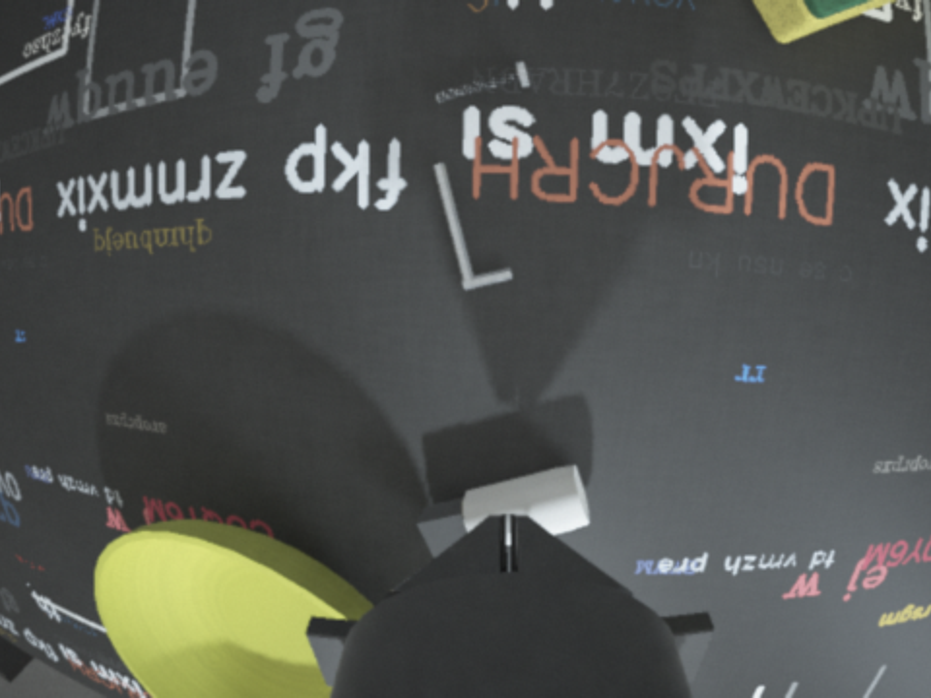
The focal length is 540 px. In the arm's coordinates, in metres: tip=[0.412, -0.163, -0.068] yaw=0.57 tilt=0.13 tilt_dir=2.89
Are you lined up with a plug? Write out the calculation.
Plug: pixel (522, 497)
Where the gripper would land: (510, 517)
Offset right in the image ≈ 0.003 m
Offset up in the image ≈ 0.005 m
Image right, in the arm's axes = (cos(yaw), sin(yaw)) = (cos(0.57), sin(0.57)) = (0.842, 0.540)
Image up, in the arm's axes = (-sin(yaw), cos(yaw)) = (-0.540, 0.842)
Move = offset right × image right + offset up × image up = 0.003 × (0.842, 0.540) + 0.005 × (-0.540, 0.842) = (0.000, 0.006) m
New position = tip + move = (0.412, -0.163) + (0.000, 0.006) = (0.412, -0.157) m
Length of the move = √(0.000² + 0.006²) = 0.006 m
Lined up (within 0.02 m)? 0.006 < 0.02, so yes
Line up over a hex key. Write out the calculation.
Hex key: pixel (458, 237)
Where the gripper would land: (510, 517)
Offset right in the image ≈ -0.016 m
Offset up in the image ≈ 0.079 m
Image right, in the arm's axes = (cos(yaw), sin(yaw)) = (cos(0.57), sin(0.57)) = (0.842, 0.540)
Image up, in the arm's axes = (-sin(yaw), cos(yaw)) = (-0.540, 0.842)
Move = offset right × image right + offset up × image up = -0.016 × (0.842, 0.540) + 0.079 × (-0.540, 0.842) = (-0.056, 0.058) m
New position = tip + move = (0.412, -0.163) + (-0.056, 0.058) = (0.356, -0.105) m
Length of the move = √((-0.056)² + 0.058²) = 0.081 m
Lined up before the move (within 0.02 m)? 0.081 ≥ 0.02, so no
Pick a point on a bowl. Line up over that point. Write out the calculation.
Bowl: pixel (218, 611)
Where the gripper would land: (510, 517)
Offset right in the image ≈ -0.134 m
Offset up in the image ≈ -0.078 m
Image right, in the arm's axes = (cos(yaw), sin(yaw)) = (cos(0.57), sin(0.57)) = (0.842, 0.540)
Image up, in the arm's axes = (-sin(yaw), cos(yaw)) = (-0.540, 0.842)
Move = offset right × image right + offset up × image up = -0.134 × (0.842, 0.540) + (-0.078) × (-0.540, 0.842) = (-0.071, -0.138) m
New position = tip + move = (0.412, -0.163) + (-0.071, -0.138) = (0.341, -0.301) m
Length of the move = √((-0.071)² + (-0.138)²) = 0.155 m
Lined up before the move (within 0.02 m)? 0.155 ≥ 0.02, so no
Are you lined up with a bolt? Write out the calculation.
Bolt: pixel (485, 84)
Where the gripper would land: (510, 517)
Offset right in the image ≈ -0.007 m
Offset up in the image ≈ 0.122 m
Image right, in the arm's axes = (cos(yaw), sin(yaw)) = (cos(0.57), sin(0.57)) = (0.842, 0.540)
Image up, in the arm's axes = (-sin(yaw), cos(yaw)) = (-0.540, 0.842)
Move = offset right × image right + offset up × image up = -0.007 × (0.842, 0.540) + 0.122 × (-0.540, 0.842) = (-0.072, 0.099) m
New position = tip + move = (0.412, -0.163) + (-0.072, 0.099) = (0.340, -0.064) m
Length of the move = √((-0.072)² + 0.099²) = 0.122 m
Lined up (within 0.02 m)? 0.122 ≥ 0.02, so no
